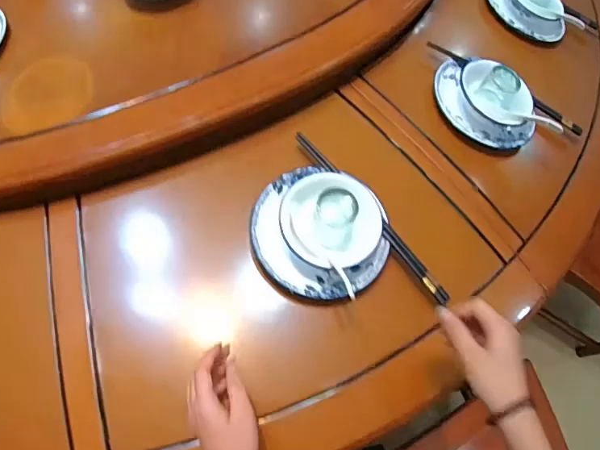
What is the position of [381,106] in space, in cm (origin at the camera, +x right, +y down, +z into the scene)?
(11.5, -16.9, 67.9)

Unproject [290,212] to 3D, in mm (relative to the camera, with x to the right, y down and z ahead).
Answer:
(-10, -14, 553)

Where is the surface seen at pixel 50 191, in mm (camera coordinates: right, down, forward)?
(-308, -52, 567)

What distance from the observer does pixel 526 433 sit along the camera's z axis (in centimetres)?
34.9

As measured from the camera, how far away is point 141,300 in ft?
9.058

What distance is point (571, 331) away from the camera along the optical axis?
1329mm

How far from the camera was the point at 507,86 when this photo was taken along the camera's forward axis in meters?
0.625

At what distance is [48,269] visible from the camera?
0.543 m

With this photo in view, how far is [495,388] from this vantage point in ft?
1.228

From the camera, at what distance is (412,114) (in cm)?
68.7

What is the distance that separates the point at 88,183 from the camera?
57.8cm

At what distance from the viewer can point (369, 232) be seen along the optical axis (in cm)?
54.6
